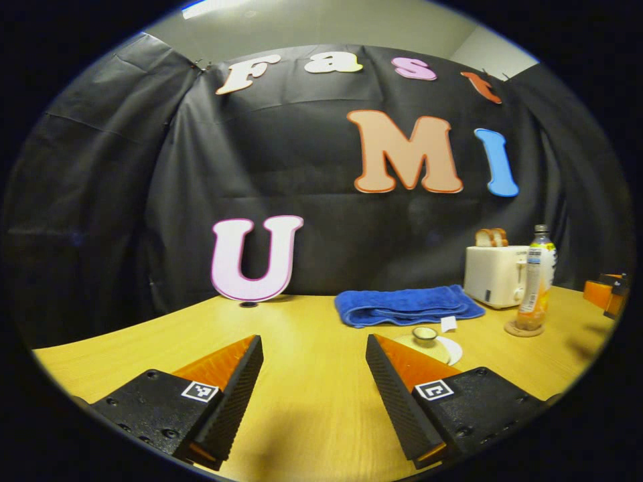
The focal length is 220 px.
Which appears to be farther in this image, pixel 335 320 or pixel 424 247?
pixel 424 247

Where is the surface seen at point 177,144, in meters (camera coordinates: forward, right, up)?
(0.577, -0.522, 0.402)

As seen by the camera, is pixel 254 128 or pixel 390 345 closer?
pixel 390 345

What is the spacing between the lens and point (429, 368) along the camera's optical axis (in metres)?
0.083

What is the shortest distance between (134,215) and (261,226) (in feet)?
1.527

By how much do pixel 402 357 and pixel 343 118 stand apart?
2.295 ft

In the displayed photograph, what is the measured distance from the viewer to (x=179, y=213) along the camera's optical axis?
22.66 inches

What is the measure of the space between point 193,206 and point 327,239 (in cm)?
44.0

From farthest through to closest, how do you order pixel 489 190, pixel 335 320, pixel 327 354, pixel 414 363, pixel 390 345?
1. pixel 489 190
2. pixel 335 320
3. pixel 327 354
4. pixel 390 345
5. pixel 414 363

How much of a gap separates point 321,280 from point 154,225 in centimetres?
61.4

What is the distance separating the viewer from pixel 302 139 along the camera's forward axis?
1.935 ft

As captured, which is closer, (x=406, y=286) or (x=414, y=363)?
(x=414, y=363)

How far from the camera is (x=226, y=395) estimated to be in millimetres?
61

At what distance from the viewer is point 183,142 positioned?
57.8 cm

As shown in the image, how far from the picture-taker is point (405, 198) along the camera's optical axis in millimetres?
573

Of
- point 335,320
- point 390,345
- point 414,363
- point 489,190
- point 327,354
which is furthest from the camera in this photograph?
point 489,190

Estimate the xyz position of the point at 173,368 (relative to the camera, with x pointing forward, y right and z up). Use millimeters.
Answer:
(176, -186, -184)

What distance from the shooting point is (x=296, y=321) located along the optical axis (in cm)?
41.2

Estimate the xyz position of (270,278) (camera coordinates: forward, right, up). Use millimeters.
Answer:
(566, -138, -118)

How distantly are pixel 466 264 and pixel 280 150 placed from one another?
2.263 feet

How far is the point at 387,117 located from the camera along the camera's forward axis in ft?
1.816

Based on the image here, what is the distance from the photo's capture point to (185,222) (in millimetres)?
579

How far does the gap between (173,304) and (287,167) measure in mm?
631
